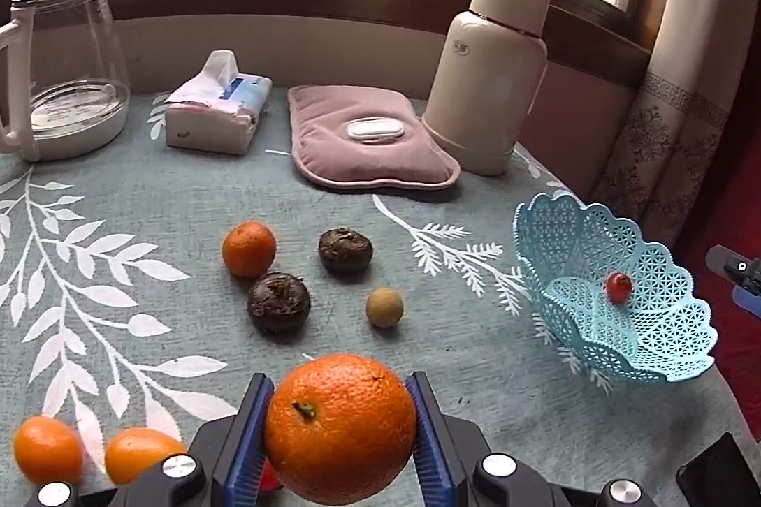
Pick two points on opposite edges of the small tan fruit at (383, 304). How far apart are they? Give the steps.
Physical size ≈ 3.0 cm
Edge pixels: (379, 288), (390, 330)
Apparent size = √((390 − 379)² + (330 − 288)²) = 43 px
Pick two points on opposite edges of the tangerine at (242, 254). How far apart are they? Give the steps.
Physical size ≈ 4.0 cm
Edge pixels: (224, 263), (275, 238)
Apparent size = √((275 − 224)² + (263 − 238)²) = 57 px
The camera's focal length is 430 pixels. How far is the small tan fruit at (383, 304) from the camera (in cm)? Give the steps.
Distance from the camera = focal length × physical size ÷ apparent size = 430 × 3.0 ÷ 43 = 30.0 cm
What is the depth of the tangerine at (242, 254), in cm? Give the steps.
Distance from the camera = focal length × physical size ÷ apparent size = 430 × 4.0 ÷ 57 = 30.2 cm
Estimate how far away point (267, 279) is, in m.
0.279
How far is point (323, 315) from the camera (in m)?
0.294
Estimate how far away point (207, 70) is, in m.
0.463
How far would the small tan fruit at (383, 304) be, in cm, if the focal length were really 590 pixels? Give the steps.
Distance from the camera = focal length × physical size ÷ apparent size = 590 × 3.0 ÷ 43 = 41.2 cm
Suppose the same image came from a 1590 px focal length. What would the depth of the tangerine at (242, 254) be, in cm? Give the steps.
Distance from the camera = focal length × physical size ÷ apparent size = 1590 × 4.0 ÷ 57 = 111.6 cm
